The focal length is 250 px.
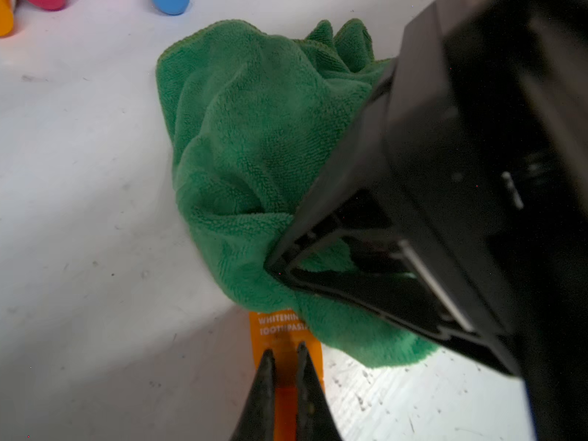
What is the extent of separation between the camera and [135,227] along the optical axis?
0.405 feet

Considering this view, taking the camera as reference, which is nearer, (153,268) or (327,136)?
(327,136)

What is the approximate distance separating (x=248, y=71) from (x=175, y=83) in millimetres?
49

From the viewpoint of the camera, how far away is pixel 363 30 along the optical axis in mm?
145

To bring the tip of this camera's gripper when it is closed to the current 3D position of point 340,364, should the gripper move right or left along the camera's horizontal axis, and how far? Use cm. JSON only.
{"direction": "right", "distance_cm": 2.8}

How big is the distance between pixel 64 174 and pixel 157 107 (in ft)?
0.201

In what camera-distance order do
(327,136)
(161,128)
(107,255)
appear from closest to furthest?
1. (327,136)
2. (107,255)
3. (161,128)

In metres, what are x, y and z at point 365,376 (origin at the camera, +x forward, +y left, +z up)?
(0.125, -0.035, -0.072)

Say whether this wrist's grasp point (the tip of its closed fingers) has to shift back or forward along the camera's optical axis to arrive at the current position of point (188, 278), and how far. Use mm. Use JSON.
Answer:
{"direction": "forward", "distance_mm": 26}

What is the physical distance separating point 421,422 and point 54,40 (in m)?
0.293

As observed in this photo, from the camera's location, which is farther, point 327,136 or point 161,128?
point 161,128

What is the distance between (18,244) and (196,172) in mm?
96

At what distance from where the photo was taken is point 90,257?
0.379ft

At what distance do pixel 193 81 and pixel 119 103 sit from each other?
59 millimetres

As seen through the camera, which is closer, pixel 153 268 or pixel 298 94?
pixel 298 94

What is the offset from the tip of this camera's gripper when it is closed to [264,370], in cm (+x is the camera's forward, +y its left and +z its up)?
(-1.6, 0.5, 0.4)

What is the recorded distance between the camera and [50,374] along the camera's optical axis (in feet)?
0.328

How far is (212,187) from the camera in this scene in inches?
3.98

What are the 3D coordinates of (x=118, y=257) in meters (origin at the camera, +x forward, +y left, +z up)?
(0.118, 0.087, -0.017)

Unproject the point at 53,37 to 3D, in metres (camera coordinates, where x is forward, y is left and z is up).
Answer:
(0.148, 0.154, 0.110)

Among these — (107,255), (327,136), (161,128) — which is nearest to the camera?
(327,136)

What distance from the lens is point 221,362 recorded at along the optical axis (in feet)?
0.376

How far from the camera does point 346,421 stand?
0.386 feet

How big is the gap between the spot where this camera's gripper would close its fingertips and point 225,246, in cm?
4.6

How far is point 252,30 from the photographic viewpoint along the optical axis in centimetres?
10.9

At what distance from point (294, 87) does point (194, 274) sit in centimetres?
9.4

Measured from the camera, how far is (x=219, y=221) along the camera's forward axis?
3.83 inches
